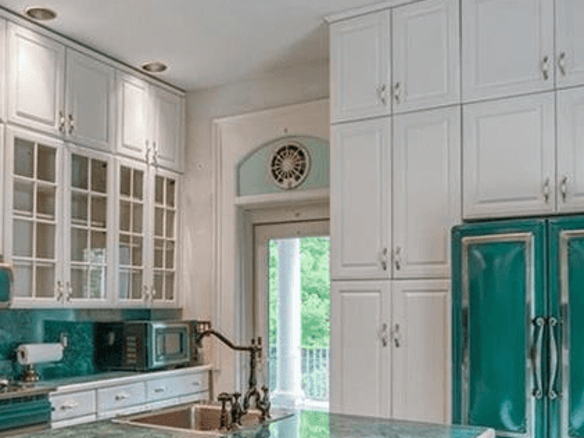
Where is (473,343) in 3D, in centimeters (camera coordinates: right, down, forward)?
(85, 60, 329)

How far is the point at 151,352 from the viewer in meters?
4.44

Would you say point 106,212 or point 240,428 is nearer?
point 240,428

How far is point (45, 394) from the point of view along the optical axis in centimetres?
349

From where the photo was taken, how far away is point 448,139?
374cm

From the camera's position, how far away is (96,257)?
4471 mm

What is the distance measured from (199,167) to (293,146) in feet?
2.68

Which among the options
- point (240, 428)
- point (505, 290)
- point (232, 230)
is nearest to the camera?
point (240, 428)

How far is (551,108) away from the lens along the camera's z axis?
138 inches

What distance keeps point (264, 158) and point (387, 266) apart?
5.16ft

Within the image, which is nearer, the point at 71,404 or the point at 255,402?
the point at 255,402

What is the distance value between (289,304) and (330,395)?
1296 mm

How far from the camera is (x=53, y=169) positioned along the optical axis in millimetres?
4170

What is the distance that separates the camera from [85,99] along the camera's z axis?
14.6 feet

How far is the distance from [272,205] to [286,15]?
4.60 feet

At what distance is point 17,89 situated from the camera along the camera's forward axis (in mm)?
3946

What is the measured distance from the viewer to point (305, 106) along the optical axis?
4.88 meters

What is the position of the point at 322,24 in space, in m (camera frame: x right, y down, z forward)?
(0.16, -1.12, 4.26)

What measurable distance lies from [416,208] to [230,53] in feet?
5.66

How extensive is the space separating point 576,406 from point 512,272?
66 centimetres

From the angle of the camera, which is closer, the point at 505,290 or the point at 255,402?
the point at 255,402

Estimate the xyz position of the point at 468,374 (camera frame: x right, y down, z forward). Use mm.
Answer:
(832, 754, 3284)

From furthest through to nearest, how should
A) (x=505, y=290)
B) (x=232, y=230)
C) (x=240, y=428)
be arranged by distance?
(x=232, y=230) → (x=505, y=290) → (x=240, y=428)
